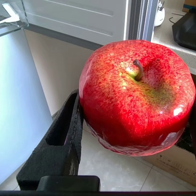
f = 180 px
**What's the depth to pixel (108, 39)?**
0.512 metres

**is pixel (181, 52) nearer to camera compared to pixel (69, 47)**
yes

**camera to pixel (38, 136) distance pls**
1.108 metres

